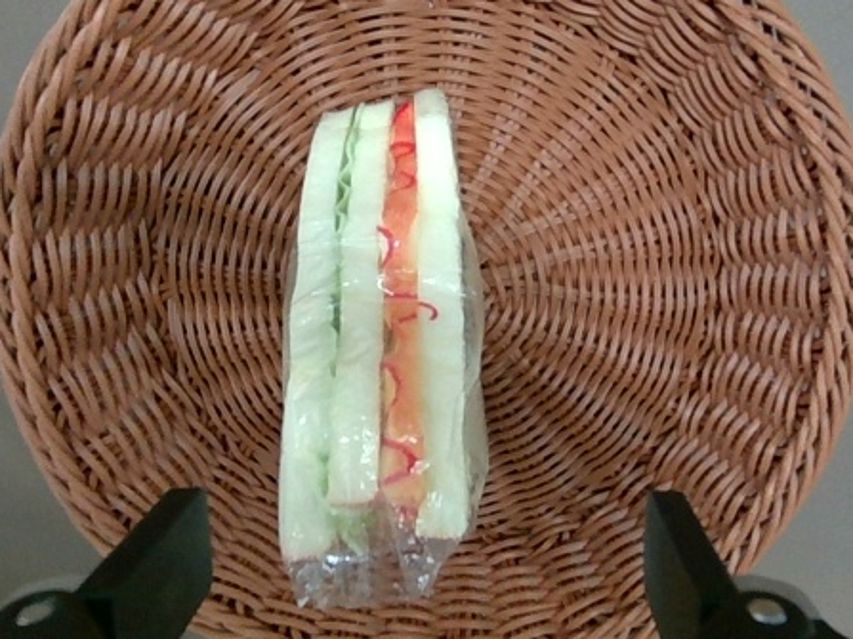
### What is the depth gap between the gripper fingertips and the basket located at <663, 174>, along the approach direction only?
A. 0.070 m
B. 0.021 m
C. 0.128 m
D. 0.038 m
C

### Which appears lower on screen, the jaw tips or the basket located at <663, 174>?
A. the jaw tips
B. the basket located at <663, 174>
A

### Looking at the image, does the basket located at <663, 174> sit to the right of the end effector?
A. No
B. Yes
B

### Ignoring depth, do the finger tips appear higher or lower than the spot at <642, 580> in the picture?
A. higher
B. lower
A

